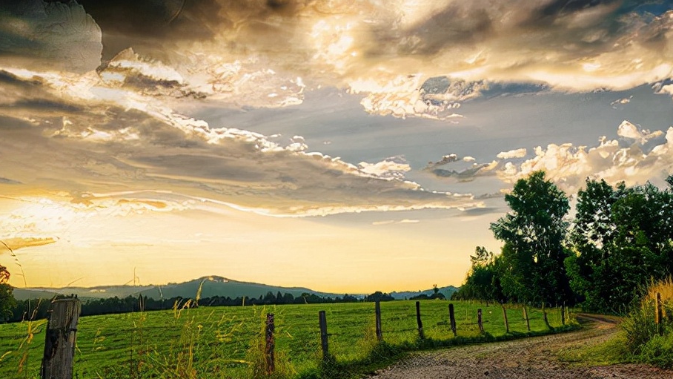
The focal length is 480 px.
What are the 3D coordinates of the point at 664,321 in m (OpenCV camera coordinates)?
(9.11, 3.67, 12.55)

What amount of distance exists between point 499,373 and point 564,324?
23.6 m

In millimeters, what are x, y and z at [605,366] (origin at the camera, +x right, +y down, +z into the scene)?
(7065, 4627, 11945)

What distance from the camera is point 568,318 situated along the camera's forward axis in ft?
116

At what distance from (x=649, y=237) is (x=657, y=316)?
39.6m

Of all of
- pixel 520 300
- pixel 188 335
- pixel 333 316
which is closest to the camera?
pixel 188 335

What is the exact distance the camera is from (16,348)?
19.6 ft

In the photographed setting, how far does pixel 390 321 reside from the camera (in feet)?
126

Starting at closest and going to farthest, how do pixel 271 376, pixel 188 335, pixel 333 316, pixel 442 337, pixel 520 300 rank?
pixel 188 335, pixel 271 376, pixel 442 337, pixel 333 316, pixel 520 300

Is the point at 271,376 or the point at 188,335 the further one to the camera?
the point at 271,376

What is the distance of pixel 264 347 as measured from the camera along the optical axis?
9.66 m

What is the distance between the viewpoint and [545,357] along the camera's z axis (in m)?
14.7

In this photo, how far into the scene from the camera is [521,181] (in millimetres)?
51127

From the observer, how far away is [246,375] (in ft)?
29.3

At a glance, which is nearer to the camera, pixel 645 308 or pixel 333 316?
pixel 645 308

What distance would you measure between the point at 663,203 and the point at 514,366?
4551 centimetres

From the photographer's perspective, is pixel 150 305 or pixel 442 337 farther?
pixel 442 337

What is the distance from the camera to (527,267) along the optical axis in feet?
163

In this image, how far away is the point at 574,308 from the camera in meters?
52.4

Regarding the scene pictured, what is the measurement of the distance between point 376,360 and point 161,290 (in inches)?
327

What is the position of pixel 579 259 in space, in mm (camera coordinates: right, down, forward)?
(26111, 7583, 49297)

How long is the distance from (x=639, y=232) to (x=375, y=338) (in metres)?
39.8

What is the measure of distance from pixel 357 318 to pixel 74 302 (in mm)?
39918
